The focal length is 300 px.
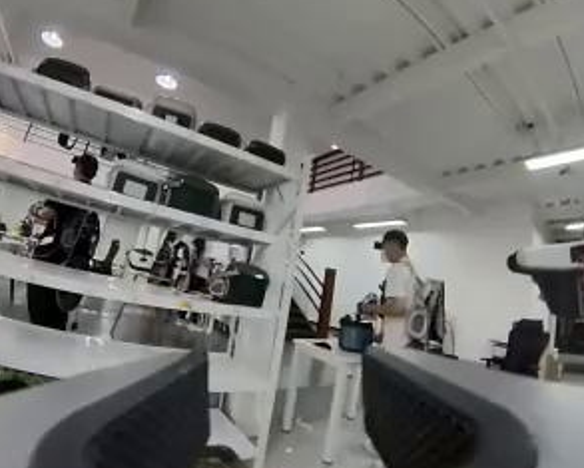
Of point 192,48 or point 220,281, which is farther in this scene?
point 192,48

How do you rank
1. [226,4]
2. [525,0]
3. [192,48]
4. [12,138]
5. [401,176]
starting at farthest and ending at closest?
[12,138] > [401,176] > [192,48] > [226,4] > [525,0]

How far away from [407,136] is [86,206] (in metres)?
2.96

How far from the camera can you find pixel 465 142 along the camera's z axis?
281.3 centimetres

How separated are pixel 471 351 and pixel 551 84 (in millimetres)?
3743

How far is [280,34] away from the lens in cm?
188.0

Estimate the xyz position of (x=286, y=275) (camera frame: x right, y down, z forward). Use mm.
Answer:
(-35, 247, 1746)

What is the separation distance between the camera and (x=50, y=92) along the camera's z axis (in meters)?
1.05

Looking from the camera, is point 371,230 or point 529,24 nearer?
point 529,24

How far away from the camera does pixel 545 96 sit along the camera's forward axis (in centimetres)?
173.7

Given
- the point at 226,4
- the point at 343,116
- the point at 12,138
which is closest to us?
the point at 226,4

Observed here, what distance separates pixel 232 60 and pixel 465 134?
2.34 meters

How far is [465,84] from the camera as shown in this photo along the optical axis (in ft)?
6.56

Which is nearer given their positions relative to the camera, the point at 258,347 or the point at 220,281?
the point at 220,281

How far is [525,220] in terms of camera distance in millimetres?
3763

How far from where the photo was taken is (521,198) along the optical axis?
3.83 metres

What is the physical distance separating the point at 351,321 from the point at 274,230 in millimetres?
903

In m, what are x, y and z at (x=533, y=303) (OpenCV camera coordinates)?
(3.300, 1.019, 3.455)

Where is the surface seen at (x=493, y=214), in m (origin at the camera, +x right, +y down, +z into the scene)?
(3.140, -0.264, 4.160)

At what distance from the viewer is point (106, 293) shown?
1.20 m

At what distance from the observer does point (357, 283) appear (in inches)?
231.30

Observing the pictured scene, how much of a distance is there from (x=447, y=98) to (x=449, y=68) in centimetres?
59.7

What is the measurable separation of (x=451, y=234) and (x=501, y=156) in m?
1.95
